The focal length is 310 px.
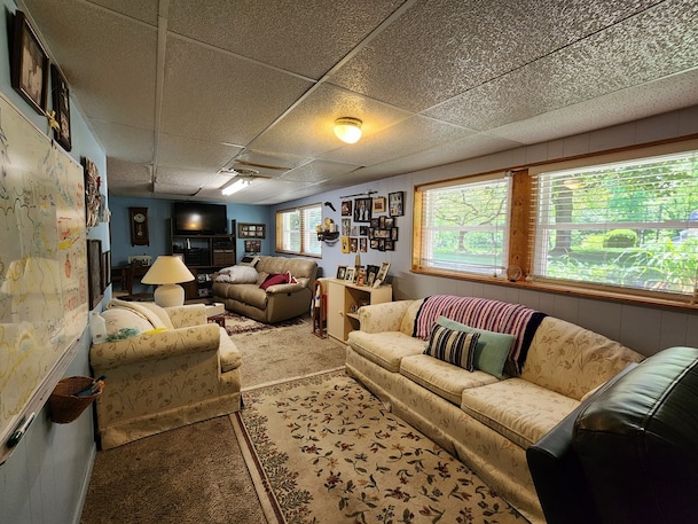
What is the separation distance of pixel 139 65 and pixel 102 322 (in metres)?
1.57

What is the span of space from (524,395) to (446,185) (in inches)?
82.9

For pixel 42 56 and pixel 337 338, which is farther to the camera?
pixel 337 338

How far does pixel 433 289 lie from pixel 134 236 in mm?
5992

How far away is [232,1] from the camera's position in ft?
3.37

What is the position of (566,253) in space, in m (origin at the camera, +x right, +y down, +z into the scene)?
(1.67, -0.06, 2.43)

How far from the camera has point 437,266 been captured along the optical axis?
3.49 metres

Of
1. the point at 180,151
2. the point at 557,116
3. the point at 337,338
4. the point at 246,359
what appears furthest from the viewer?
the point at 337,338

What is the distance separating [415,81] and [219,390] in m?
2.48

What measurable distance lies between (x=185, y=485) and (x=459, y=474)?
1594mm

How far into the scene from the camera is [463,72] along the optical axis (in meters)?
1.46

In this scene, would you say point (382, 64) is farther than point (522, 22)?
Yes

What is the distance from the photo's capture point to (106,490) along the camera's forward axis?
169 cm

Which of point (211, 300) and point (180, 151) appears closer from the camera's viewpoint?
point (180, 151)

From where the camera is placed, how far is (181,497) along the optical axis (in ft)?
5.45

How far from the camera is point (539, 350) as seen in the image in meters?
2.25

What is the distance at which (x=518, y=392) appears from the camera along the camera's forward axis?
2.01m

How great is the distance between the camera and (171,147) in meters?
2.69

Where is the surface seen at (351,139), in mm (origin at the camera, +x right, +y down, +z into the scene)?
(13, -815, 2085)

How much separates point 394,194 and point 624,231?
2.24m

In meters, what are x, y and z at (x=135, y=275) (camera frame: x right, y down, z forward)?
(-4.13, 0.27, 5.97)

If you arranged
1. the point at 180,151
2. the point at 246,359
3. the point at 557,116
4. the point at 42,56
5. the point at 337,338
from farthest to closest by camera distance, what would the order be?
the point at 337,338 > the point at 246,359 > the point at 180,151 > the point at 557,116 > the point at 42,56

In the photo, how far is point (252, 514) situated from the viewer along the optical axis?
158cm
